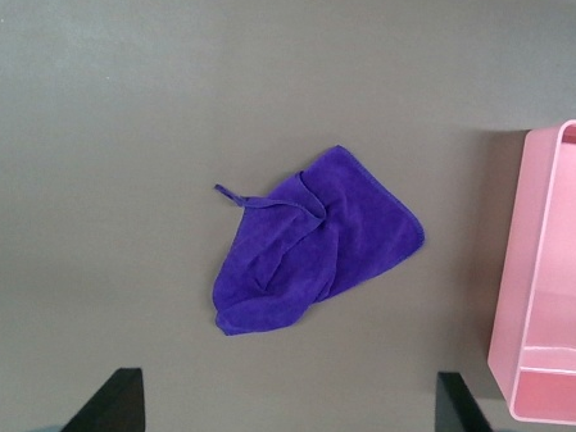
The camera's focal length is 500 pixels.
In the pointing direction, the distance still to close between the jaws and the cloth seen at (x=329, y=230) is 41.9 cm.
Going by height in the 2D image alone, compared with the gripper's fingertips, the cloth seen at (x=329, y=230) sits higher.
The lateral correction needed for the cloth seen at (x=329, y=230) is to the right.
